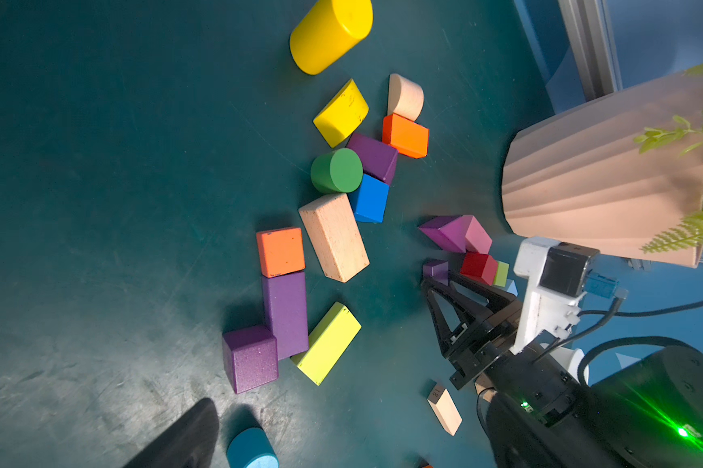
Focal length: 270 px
Relative to the gripper's fingertips, the more distant of the orange block at pixel column 405, row 136 and the green cylinder at pixel column 337, row 168 is the orange block.
Gripper direction (vertical, image) to get away from the blue cube at pixel column 371, row 199: down.
Looking at the gripper, you'd find the blue cube at pixel column 371, row 199 off to the right in this shot.
